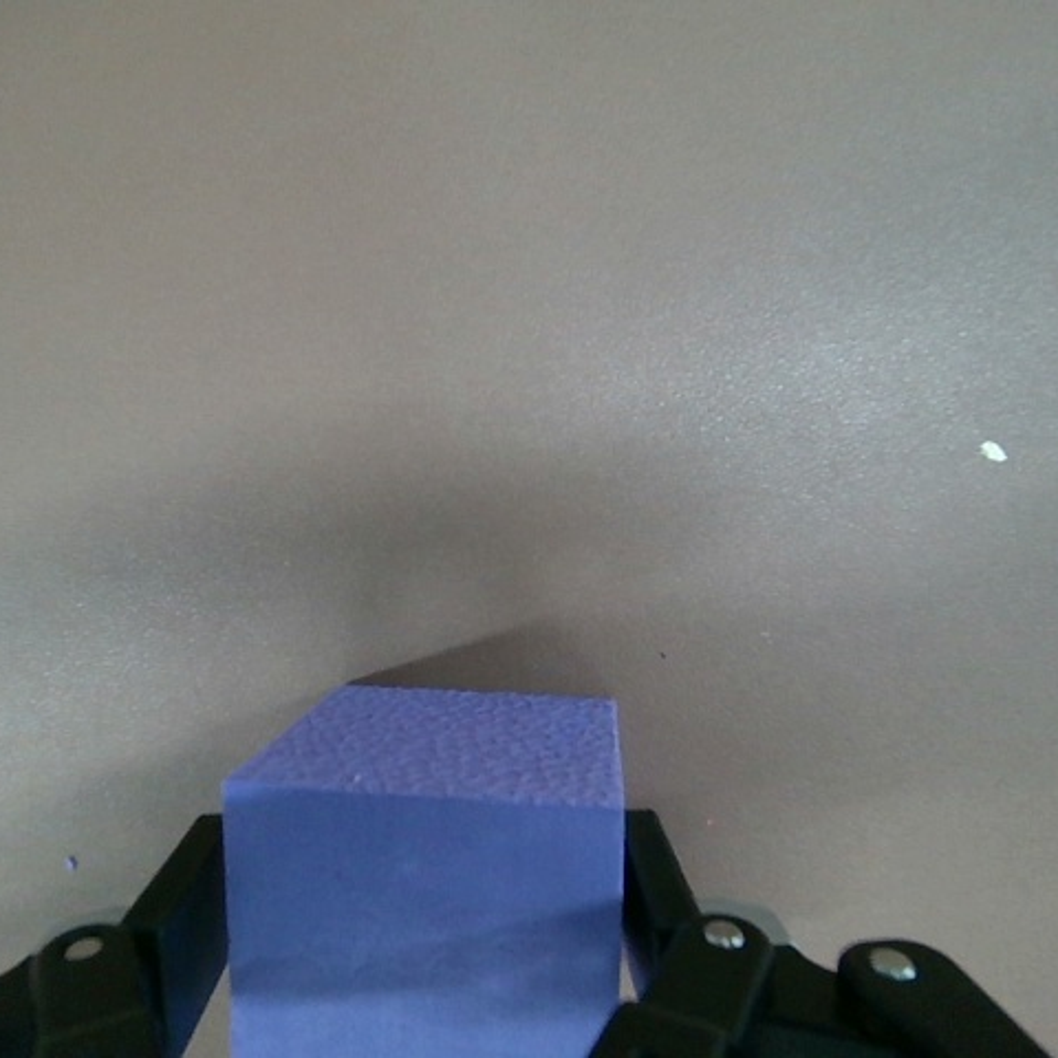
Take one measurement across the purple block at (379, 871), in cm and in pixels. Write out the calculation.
Physical size ≈ 5.9 cm
Endpoints: (228, 871), (620, 871)
Size in the image = 620 − 228 = 392 px
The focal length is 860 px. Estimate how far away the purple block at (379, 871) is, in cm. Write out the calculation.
Depth = focal length × physical size ÷ size in the image = 860 × 5.9 ÷ 392 = 12.9 cm
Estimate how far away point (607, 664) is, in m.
0.181
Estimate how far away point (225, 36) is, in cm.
18.3
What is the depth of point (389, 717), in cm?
16.3
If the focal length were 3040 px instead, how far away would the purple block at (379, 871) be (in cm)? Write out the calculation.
Depth = focal length × physical size ÷ size in the image = 3040 × 5.9 ÷ 392 = 45.8 cm
